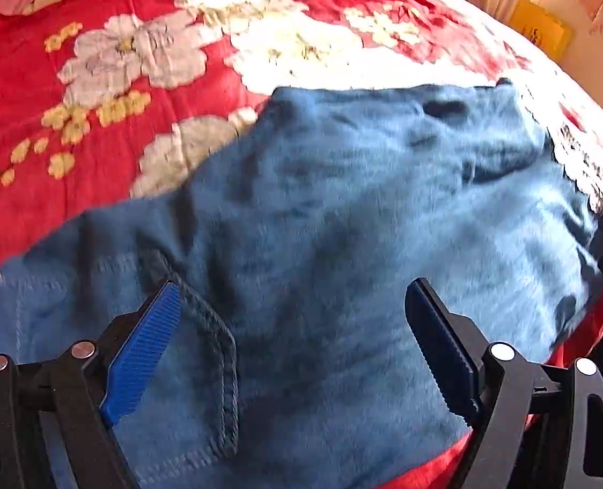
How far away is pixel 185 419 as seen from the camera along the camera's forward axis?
0.122m

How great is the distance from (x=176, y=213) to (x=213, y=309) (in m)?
0.051

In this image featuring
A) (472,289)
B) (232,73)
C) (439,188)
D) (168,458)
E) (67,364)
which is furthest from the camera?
(232,73)

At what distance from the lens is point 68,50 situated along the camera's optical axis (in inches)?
8.90

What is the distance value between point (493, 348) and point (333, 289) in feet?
0.299

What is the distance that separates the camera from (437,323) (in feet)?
0.293

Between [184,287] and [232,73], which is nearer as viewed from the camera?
[184,287]

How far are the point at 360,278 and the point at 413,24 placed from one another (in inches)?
13.99

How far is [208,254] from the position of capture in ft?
0.496

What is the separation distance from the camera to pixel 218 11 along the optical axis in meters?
0.285

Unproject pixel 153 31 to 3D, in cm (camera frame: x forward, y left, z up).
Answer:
(25.2, 14.6, 20.5)

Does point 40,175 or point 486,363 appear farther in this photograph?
point 40,175

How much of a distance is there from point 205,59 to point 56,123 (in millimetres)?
137

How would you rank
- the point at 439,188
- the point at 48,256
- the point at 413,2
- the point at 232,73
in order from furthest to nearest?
the point at 413,2
the point at 232,73
the point at 439,188
the point at 48,256

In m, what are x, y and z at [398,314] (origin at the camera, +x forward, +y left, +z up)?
(0.154, -0.047, -0.035)

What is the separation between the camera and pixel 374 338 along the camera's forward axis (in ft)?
0.491

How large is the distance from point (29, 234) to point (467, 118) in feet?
1.014

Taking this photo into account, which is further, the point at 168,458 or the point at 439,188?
the point at 439,188

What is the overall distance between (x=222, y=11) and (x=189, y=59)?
0.109 m

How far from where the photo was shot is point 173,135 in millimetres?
199

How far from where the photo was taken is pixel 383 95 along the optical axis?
21.4 cm

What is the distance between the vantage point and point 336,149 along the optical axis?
18.5cm

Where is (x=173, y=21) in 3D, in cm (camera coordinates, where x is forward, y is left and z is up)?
(26.4, 13.3, 22.6)
